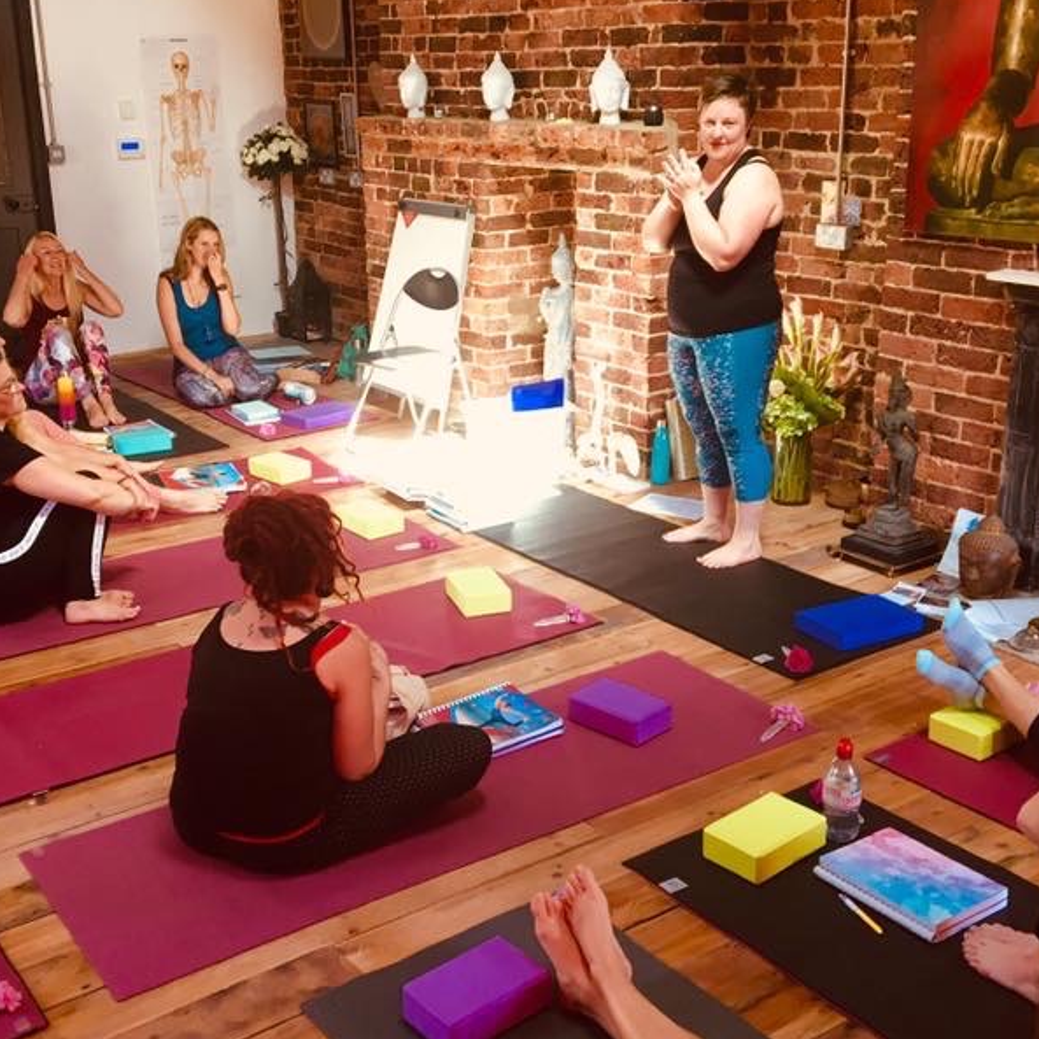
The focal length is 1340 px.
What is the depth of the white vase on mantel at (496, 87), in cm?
578.9
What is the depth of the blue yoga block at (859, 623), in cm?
407.8
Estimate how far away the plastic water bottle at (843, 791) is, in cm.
303.1
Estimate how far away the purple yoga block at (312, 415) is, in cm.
656.6
